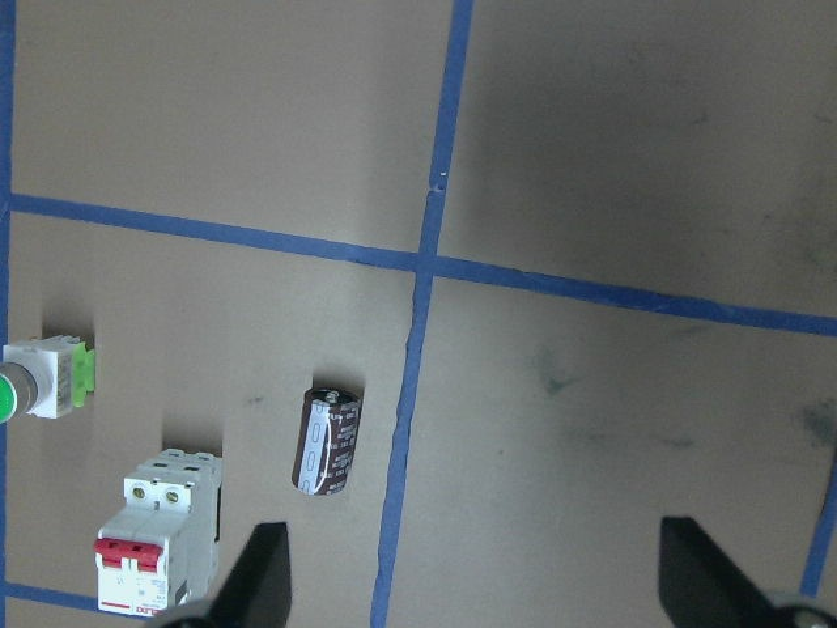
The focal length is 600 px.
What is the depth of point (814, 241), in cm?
31.4
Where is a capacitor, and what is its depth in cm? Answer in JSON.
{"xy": [327, 442], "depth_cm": 31.4}
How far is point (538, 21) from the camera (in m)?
0.304
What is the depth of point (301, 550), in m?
0.359
